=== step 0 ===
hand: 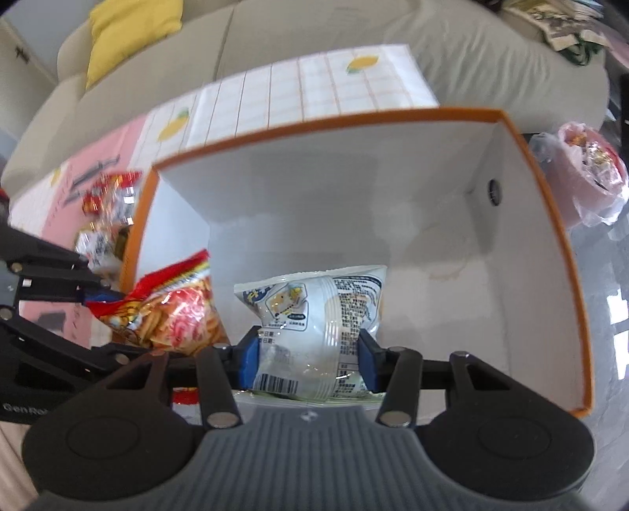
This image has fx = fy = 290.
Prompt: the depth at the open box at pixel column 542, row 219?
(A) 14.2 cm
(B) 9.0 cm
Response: A

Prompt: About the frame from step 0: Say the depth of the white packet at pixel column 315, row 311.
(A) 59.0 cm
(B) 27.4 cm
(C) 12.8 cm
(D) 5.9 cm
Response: C

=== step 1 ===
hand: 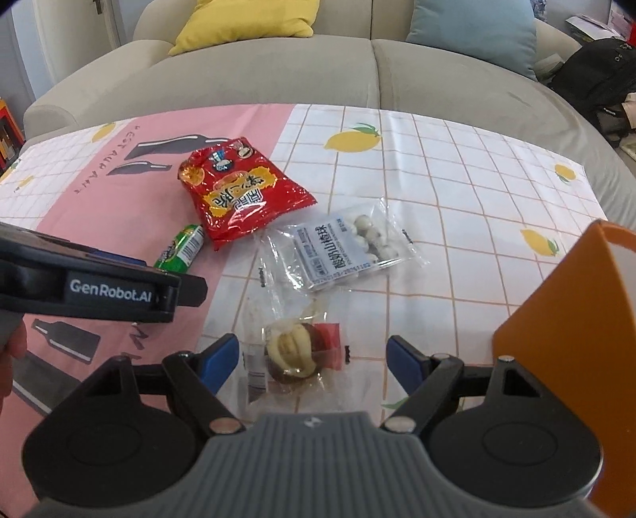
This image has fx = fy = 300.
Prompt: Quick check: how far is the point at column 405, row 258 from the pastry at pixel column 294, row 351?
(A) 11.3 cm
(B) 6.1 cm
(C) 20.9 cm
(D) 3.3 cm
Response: A

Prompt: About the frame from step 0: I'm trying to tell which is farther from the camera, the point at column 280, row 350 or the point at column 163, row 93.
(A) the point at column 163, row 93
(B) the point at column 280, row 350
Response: A

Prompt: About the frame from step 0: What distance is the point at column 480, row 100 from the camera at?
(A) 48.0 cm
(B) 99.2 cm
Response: A

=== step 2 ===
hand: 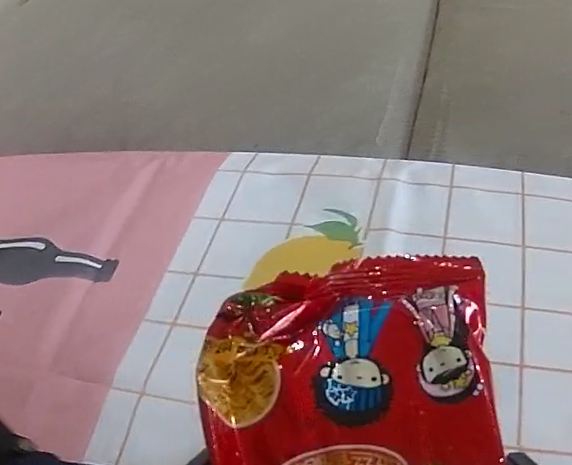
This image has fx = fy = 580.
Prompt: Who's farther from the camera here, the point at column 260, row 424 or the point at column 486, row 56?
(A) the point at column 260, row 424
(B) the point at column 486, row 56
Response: B

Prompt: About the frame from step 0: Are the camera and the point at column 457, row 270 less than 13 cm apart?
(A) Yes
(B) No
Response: B

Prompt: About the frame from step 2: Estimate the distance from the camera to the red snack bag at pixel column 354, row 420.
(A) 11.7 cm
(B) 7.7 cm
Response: A

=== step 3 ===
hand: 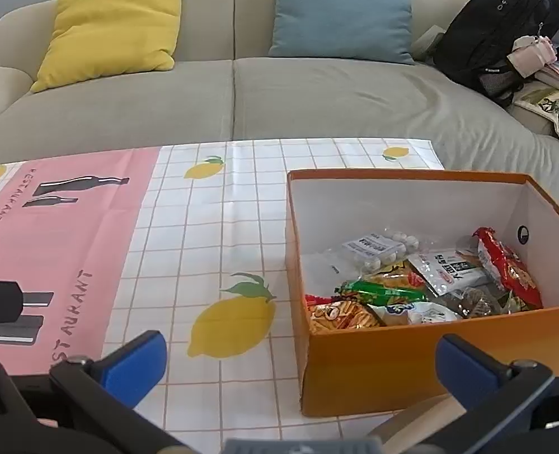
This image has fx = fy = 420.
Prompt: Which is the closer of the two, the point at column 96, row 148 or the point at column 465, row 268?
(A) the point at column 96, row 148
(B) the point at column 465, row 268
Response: B

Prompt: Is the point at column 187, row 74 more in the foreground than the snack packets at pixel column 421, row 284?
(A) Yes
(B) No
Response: B

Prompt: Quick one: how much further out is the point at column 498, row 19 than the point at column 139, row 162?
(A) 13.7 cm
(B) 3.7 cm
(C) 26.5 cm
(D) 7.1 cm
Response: C

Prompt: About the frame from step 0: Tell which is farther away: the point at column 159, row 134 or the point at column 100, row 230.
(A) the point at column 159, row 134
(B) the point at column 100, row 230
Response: A

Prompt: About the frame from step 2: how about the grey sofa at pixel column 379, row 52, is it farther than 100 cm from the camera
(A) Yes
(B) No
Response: B

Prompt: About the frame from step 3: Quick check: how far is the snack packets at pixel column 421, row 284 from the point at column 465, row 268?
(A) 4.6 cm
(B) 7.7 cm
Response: B

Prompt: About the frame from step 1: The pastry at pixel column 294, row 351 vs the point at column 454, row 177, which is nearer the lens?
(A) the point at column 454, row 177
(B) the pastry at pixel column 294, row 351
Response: B

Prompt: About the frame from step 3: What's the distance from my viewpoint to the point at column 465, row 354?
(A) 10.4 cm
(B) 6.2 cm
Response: A

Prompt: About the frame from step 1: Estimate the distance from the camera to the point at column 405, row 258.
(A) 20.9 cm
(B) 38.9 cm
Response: A

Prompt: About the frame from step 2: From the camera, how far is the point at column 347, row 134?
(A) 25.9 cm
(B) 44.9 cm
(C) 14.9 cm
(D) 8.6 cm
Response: B

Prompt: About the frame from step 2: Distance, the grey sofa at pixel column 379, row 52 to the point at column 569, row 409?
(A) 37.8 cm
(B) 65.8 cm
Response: A

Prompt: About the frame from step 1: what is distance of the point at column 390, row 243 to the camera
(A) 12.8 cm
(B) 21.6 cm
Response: B

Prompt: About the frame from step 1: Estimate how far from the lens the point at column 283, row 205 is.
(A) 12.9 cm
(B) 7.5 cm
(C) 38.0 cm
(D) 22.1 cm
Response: D

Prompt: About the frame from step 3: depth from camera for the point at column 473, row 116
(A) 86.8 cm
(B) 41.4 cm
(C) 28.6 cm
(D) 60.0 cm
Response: A

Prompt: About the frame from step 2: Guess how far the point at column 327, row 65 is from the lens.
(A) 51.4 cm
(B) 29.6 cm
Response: A

